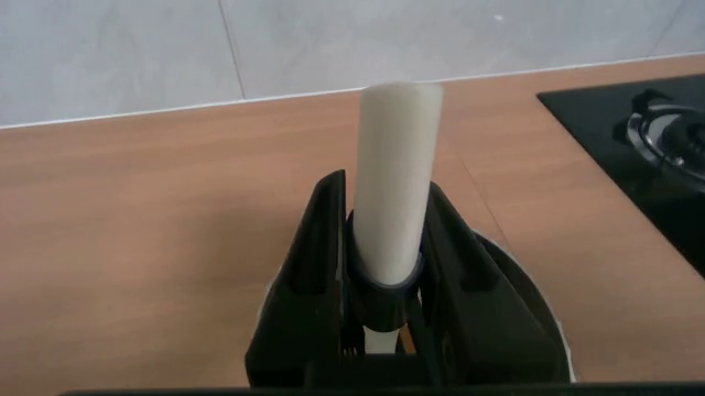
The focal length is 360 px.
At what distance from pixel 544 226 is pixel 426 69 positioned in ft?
1.251

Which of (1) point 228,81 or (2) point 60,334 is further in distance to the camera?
(1) point 228,81

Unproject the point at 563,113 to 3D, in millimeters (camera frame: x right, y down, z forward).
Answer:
(339, -141, 563)

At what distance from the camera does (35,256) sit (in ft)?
1.346

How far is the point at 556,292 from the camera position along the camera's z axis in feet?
1.294

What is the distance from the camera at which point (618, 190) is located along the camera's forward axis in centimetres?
42.3

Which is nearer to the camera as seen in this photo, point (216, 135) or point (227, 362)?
point (227, 362)

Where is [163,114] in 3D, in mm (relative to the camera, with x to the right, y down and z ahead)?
(-313, -146, 592)

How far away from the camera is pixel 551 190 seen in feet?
1.537

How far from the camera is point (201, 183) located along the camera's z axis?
0.496 metres

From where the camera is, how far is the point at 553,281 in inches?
15.73

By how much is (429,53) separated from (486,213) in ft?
1.130

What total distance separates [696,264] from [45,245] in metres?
0.751

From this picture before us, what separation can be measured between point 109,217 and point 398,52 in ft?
1.717

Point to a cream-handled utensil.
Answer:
(398,154)

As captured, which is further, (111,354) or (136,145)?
(136,145)

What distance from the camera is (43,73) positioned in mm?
555

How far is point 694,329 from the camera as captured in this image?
334 millimetres
